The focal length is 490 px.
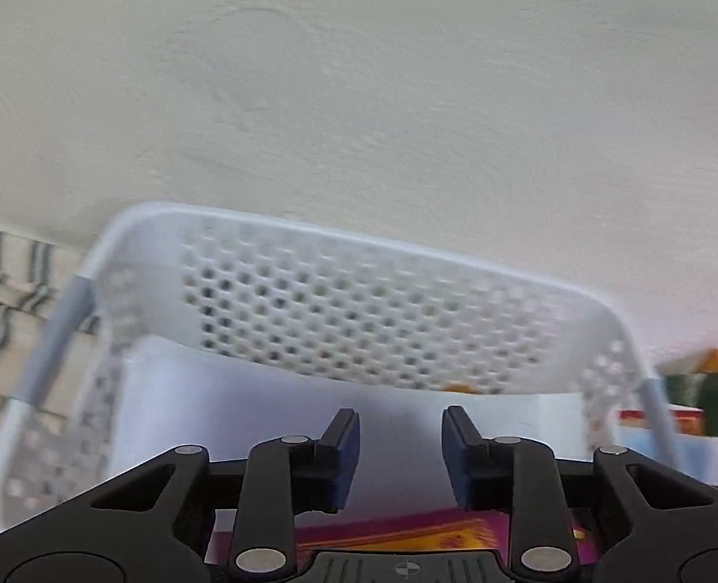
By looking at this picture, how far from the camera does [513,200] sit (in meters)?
0.34

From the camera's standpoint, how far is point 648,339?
38.0 cm

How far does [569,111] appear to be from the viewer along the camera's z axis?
0.31 m

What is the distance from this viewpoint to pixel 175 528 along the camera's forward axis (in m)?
0.07

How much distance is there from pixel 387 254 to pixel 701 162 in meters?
0.27

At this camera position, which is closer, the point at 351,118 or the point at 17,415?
the point at 17,415

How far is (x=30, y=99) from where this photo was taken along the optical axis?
32.2 cm

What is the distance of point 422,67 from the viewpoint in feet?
1.00

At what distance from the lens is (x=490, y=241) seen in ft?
1.16

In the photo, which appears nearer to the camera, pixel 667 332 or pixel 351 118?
pixel 351 118

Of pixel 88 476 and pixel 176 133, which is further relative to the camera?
pixel 176 133

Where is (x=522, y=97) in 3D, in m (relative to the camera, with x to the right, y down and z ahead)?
(0.111, -0.137, 0.308)

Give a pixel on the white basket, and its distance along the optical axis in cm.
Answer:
(358, 311), 29.7 cm

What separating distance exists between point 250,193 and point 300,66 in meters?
0.10

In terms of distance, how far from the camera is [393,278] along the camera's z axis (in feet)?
0.92

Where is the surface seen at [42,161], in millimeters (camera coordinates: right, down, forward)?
(-279, -114, 348)

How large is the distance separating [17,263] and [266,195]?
0.26 metres

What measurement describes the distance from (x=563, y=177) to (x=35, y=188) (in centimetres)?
44.4
